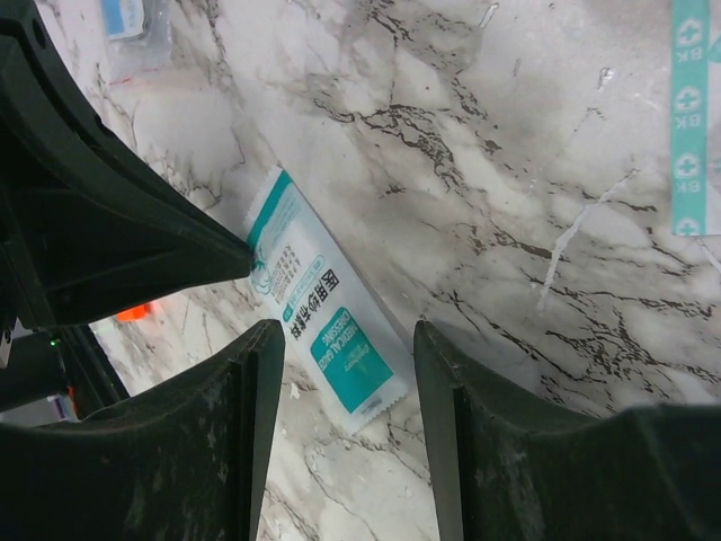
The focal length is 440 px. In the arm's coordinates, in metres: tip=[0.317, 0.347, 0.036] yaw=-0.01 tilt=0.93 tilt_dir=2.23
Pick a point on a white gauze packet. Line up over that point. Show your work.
White gauze packet: pixel (354, 355)
Spot straight below the gripper: (382, 318)
Error right in the picture ~ -0.016 m
Error up in the picture ~ -0.018 m
Picture right, in the arm's axes = (cos(yaw), sin(yaw)) = (cos(-0.01), sin(-0.01)) = (1.000, -0.010)
Picture up, in the arm's axes = (-sin(yaw), cos(yaw)) = (0.010, 1.000)
Move = error right * picture right + error up * picture up = -0.016 * (1.000, -0.010) + (-0.018) * (0.010, 1.000) = (-0.016, -0.018) m
New position = tip + move = (0.317, 0.347) + (-0.016, -0.018) = (0.301, 0.329) m
Length of the move = sqrt((-0.016)**2 + (-0.018)**2) = 0.024 m
Lined up to begin with (within 0.02 m)? 0.024 >= 0.02, so no
